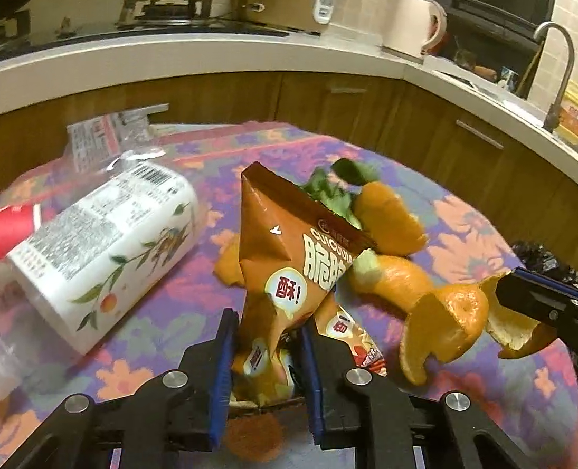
Question: How far from the camera would you say pixel (410, 10) is? [mm]
Answer: 824

Question: How far is pixel (97, 382) located from pixel (475, 146)? [mm]
Answer: 892

Question: closer to camera: pixel (188, 50) or pixel (369, 121)?
Answer: pixel (188, 50)

Question: Which object, pixel (475, 146) or pixel (97, 382), has more distance to the camera?
Answer: pixel (475, 146)

Question: From this vantage point, how far off is pixel (27, 406)? [mm]
Answer: 115

